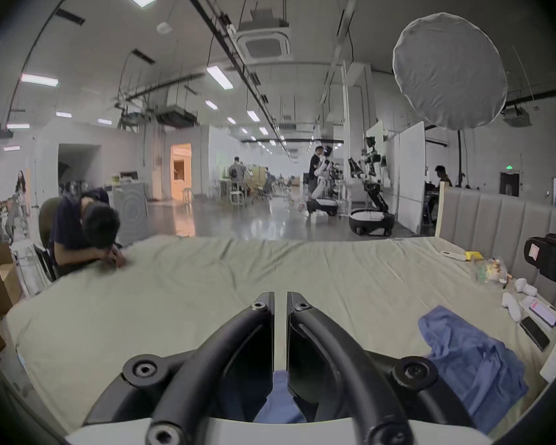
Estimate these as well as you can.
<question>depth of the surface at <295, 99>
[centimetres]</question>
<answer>651.3 cm</answer>
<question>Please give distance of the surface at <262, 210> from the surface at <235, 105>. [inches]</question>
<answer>195.9 in</answer>
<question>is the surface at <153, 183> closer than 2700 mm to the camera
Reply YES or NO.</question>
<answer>NO</answer>
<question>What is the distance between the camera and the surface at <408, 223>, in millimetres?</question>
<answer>2707 mm</answer>
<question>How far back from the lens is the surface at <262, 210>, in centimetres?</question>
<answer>487.3 cm</answer>
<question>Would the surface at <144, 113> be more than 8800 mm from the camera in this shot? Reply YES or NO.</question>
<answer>NO</answer>
